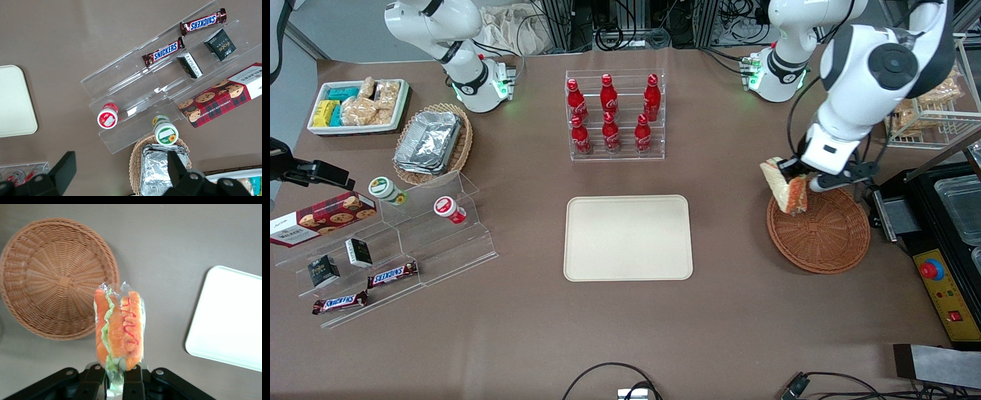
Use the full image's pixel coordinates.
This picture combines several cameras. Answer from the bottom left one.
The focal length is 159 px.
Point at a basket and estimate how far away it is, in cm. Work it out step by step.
Location: (52, 277)
Opposite edges: (28, 329), (83, 224)
Span in pixels = √((83 - 28)² + (329 - 224)²) = 119 px
Physical span ≈ 28.9 cm
Depth = focal length × physical span / span in pixels = 159 × 28.9 / 119 = 38.6 cm
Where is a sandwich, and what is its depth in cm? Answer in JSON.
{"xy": [119, 329], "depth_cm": 12.2}
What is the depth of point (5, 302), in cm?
38.7
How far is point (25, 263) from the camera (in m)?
0.41
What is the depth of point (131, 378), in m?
0.10
